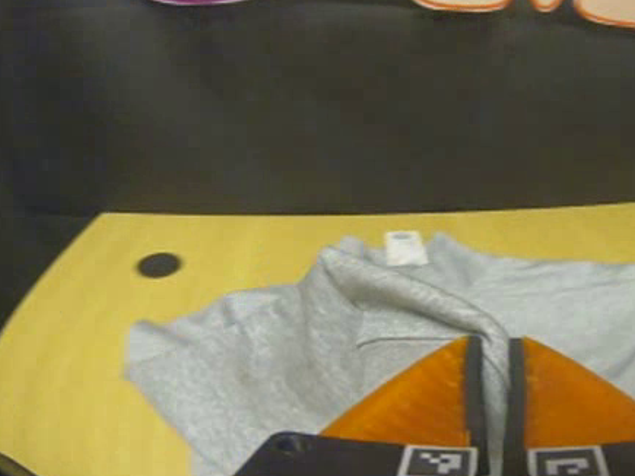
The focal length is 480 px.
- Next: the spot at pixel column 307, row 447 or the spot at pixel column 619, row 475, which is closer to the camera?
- The spot at pixel column 619, row 475.
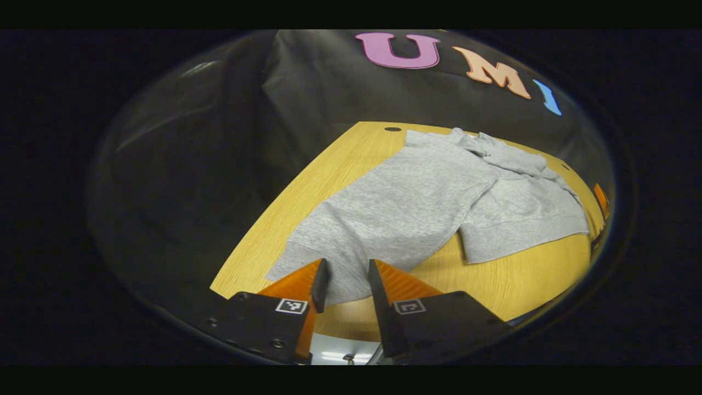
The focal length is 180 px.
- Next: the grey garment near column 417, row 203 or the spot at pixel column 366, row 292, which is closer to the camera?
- The spot at pixel column 366, row 292.
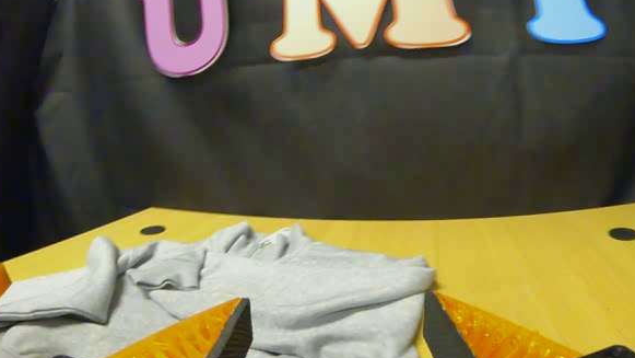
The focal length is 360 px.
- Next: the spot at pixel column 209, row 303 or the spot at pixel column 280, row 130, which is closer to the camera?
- The spot at pixel column 209, row 303.
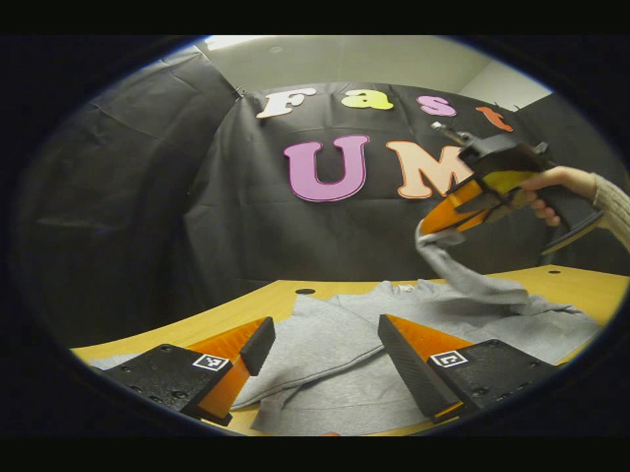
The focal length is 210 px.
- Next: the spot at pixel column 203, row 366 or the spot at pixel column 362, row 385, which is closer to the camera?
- The spot at pixel column 203, row 366.
